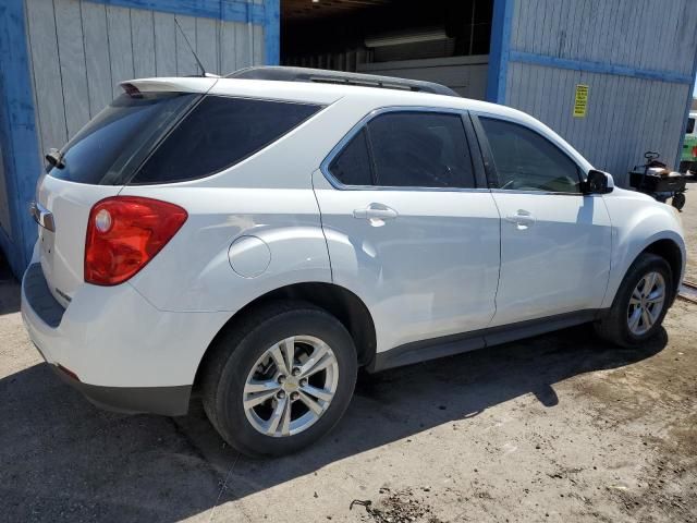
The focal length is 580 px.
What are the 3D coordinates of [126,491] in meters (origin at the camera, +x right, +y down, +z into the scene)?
(-1.00, 1.04, 2.63)

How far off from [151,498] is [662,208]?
4089mm

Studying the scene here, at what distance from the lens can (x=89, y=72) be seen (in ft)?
17.4

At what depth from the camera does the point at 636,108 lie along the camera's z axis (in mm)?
11203

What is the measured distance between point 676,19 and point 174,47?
10.0 meters

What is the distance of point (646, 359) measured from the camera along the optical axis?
14.5ft

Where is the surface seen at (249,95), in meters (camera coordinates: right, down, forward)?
(-0.46, -0.78, 2.74)

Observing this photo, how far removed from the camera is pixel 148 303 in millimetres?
2377

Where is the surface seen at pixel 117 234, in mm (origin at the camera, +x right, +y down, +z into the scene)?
(-939, -108, 2361)

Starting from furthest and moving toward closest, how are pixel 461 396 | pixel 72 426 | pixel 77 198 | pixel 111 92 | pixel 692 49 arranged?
pixel 692 49, pixel 111 92, pixel 461 396, pixel 72 426, pixel 77 198

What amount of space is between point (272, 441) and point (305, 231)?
1047 mm

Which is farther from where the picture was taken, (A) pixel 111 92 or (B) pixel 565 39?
(B) pixel 565 39

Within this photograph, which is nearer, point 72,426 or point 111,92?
point 72,426

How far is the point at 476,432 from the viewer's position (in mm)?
3277

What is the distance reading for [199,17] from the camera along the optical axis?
5727 millimetres

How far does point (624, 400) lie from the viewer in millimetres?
3729

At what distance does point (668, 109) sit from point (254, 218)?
12.0 m

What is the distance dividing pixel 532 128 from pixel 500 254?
0.95 meters

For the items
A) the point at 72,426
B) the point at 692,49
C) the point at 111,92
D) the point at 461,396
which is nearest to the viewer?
the point at 72,426

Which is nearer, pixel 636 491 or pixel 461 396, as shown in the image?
pixel 636 491

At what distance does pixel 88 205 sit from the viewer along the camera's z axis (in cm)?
246

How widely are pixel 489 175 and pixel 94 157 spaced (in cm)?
217

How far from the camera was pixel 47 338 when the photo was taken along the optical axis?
2.58m
